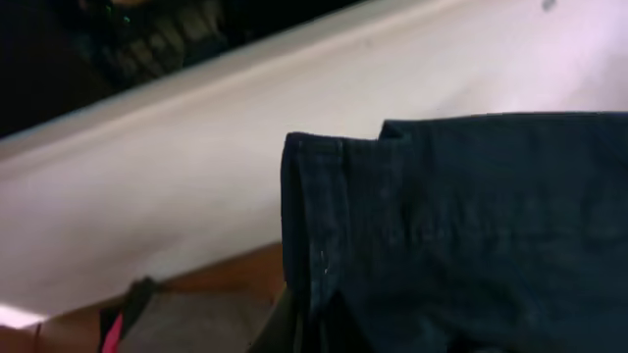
| distance from the spot at pixel (379, 87) to the spot at pixel (213, 242) (centimeters) | 43 |
| depth reading for the spot at pixel (213, 242) (centimeters) | 63 |
| camera-to-spot at pixel (482, 18) distance (centimeters) | 41 |
| the spot at pixel (160, 327) z distance from camera (centimeters) | 58 |
| d(the spot at pixel (93, 270), the spot at pixel (270, 62)) (centimeters) | 54 |
| the spot at pixel (93, 270) observed depth (centimeters) | 61 |
